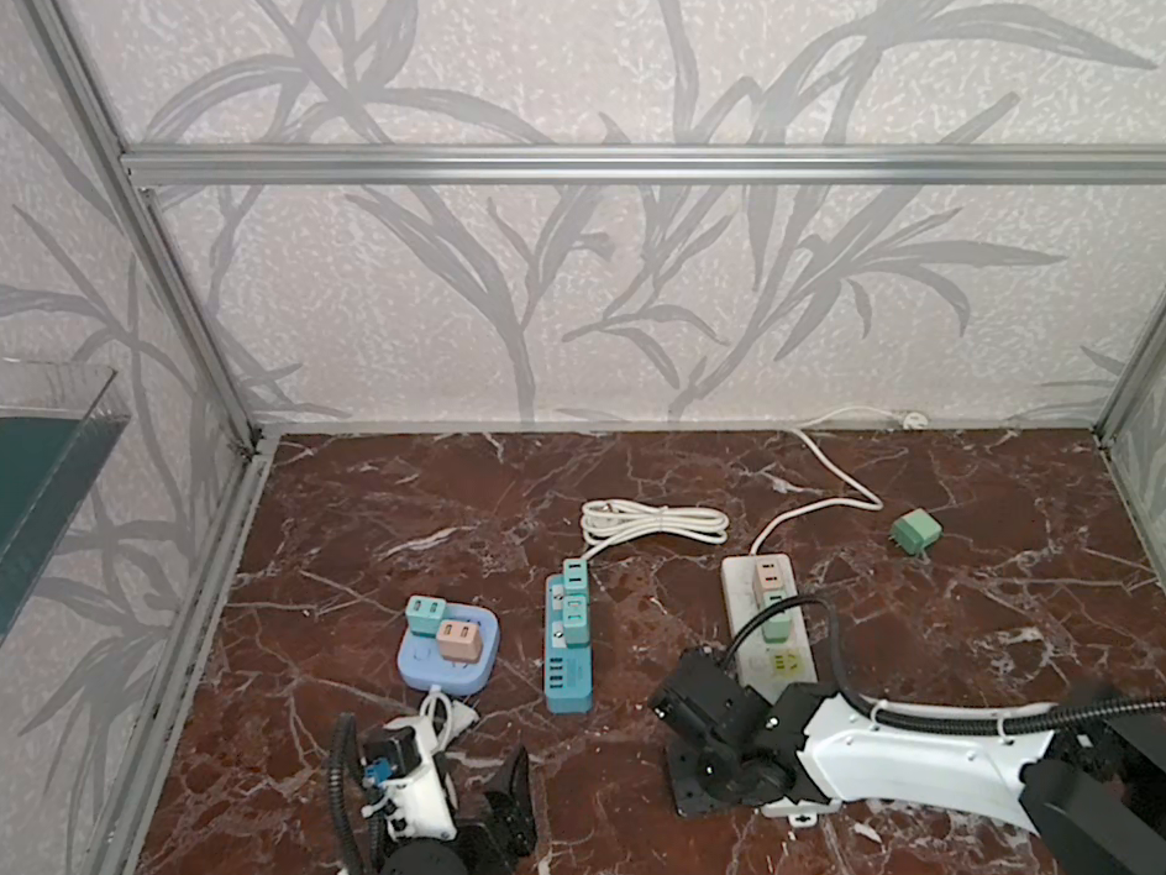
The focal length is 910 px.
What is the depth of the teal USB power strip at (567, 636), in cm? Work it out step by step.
Endpoints: (567, 560), (567, 712)
Physical size ≈ 16.4 cm
Size in the image = 712 − 560 = 152 px
Distance = focal length × physical size ÷ size in the image = 910 × 16.4 ÷ 152 = 98.2 cm
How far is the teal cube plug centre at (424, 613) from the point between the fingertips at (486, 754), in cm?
23.5
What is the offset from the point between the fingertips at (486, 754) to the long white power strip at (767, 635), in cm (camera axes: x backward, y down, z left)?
-21.3, -7.3, -27.3
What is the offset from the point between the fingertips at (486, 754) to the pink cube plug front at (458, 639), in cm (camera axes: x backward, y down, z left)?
-16.4, -7.6, 5.6
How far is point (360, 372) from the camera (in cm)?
122.7
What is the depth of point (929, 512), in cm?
113.7
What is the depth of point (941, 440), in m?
1.247
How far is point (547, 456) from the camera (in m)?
1.231
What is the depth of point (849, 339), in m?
1.189
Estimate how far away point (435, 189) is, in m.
1.019
